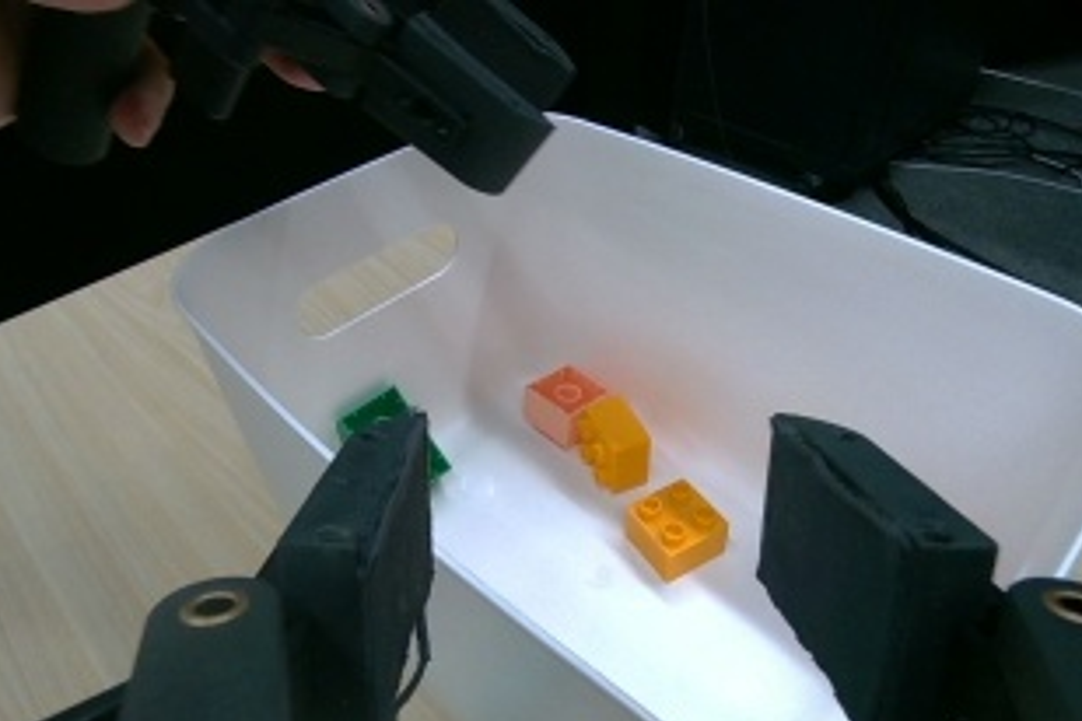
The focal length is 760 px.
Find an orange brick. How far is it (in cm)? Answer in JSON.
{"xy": [674, 523], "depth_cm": 31.7}
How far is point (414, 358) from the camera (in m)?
0.357
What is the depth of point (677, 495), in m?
0.328
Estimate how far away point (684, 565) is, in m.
0.320
